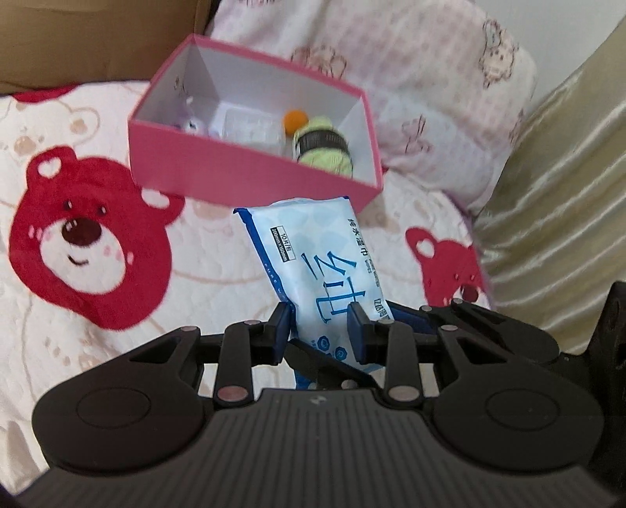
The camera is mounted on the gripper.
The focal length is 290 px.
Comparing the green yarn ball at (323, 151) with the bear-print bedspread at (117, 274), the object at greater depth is the green yarn ball.
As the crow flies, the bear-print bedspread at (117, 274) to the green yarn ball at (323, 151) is 284 mm.
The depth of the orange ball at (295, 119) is 405 mm.
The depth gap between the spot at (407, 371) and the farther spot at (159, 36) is 242 mm.
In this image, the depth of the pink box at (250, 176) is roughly 294 mm.
